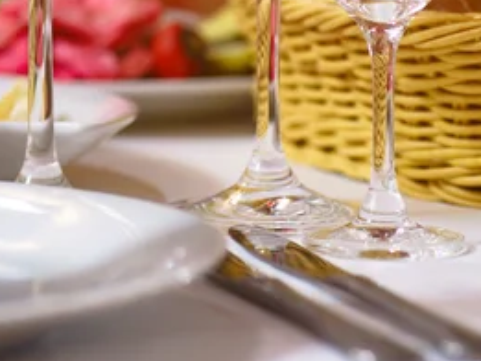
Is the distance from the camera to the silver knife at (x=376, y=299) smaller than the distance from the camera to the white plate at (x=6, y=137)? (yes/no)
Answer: yes
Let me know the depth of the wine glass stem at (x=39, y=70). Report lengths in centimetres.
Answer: 99.9 centimetres
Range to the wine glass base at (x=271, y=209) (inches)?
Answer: 40.7 inches
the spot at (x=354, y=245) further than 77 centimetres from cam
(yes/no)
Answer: yes
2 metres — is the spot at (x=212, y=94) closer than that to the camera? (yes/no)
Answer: yes
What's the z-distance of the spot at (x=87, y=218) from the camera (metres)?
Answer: 0.882 metres
